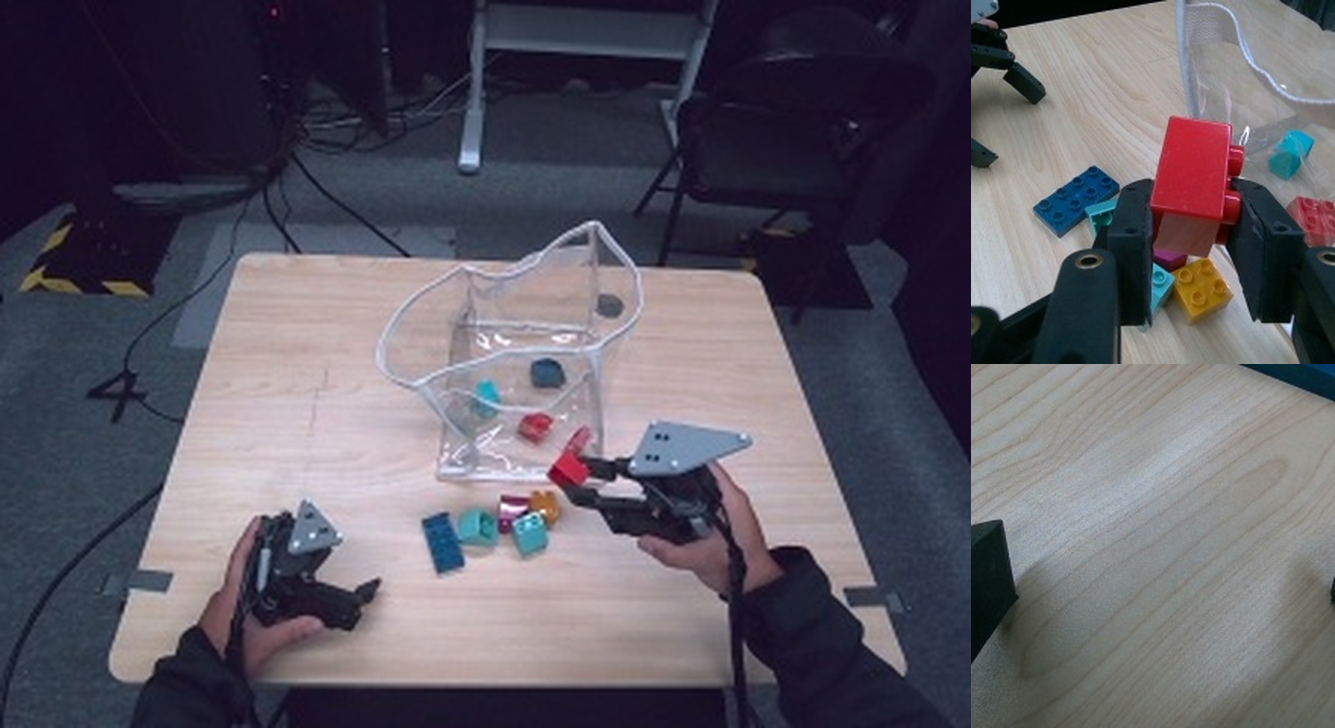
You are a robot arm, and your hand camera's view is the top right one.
The estimate for the length of the red brick at (1190, 167) is 43 mm.
The red brick at (1190, 167) is roughly 24 mm across.
The camera sees the red brick at (1190, 167) at a depth of 96 mm.
